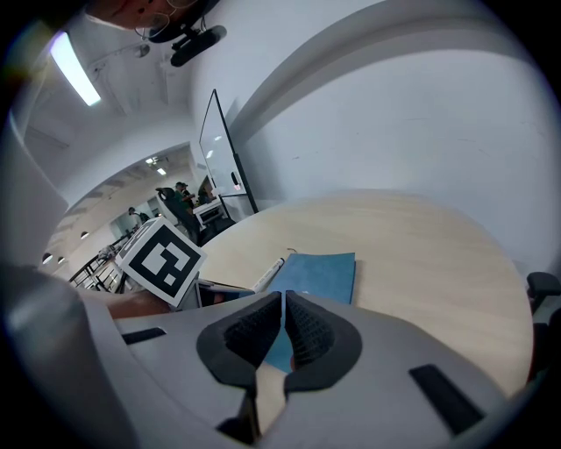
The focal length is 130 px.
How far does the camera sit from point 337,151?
0.65 metres

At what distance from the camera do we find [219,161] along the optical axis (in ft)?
4.14

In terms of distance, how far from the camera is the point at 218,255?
450 millimetres

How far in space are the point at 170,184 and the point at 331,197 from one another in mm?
5365

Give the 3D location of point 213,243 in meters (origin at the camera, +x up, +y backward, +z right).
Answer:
(-0.080, -0.573, -0.325)

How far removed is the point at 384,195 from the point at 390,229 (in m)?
0.28

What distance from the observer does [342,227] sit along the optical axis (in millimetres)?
371

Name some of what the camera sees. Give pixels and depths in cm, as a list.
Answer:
- notebook [320, 276]: 22.5 cm

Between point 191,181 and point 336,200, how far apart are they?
5.23m

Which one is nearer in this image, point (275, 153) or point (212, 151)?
point (275, 153)

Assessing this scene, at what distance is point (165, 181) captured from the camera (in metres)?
3.59

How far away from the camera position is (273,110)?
2.679 feet

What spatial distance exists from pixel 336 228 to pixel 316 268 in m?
0.18

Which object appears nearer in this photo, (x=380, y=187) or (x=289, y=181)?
(x=380, y=187)

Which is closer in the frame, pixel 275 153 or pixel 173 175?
pixel 275 153

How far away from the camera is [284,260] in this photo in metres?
0.31

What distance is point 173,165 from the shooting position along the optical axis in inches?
142.34

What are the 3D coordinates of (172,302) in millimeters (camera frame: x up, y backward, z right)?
(-71, -90, -102)
